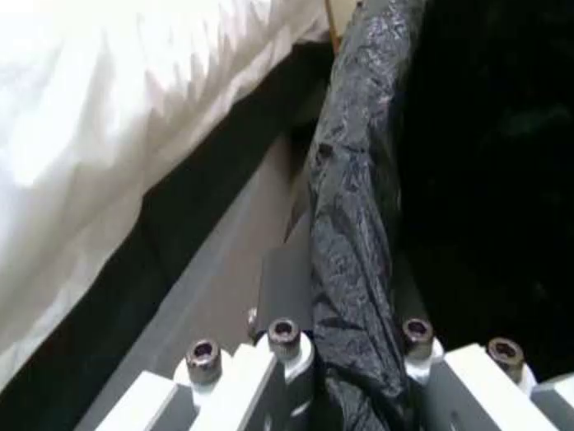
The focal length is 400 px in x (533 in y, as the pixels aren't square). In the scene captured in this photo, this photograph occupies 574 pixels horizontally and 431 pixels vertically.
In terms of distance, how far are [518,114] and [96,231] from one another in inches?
14.04

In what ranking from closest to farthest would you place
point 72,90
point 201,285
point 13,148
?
point 13,148 < point 72,90 < point 201,285

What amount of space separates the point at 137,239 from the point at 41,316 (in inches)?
5.51

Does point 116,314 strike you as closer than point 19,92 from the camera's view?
No

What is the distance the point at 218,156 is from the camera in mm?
648

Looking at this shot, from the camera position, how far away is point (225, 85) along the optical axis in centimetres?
60.8

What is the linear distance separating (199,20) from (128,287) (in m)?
0.28

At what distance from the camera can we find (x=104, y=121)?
1.254 ft

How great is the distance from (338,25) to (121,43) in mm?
698

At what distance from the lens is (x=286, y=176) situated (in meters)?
1.03

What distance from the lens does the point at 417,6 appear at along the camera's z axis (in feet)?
0.40

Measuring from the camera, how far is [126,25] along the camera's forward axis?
436 millimetres

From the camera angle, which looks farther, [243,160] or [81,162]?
[243,160]

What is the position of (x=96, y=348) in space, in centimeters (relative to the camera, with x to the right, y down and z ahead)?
(-19.7, 10.3, 41.4)

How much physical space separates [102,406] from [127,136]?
20.8 centimetres

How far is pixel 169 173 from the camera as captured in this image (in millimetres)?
529

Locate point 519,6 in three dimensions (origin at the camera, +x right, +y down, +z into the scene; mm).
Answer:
(88, -60, 153)

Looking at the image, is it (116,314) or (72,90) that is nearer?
(72,90)

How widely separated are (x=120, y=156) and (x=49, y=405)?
7.24 inches

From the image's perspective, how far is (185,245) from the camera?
56.2cm

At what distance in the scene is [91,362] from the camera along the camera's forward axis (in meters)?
0.41

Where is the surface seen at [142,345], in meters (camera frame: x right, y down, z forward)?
(-0.170, 0.114, 0.469)

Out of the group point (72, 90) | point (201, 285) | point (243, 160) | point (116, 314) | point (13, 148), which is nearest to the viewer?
point (13, 148)
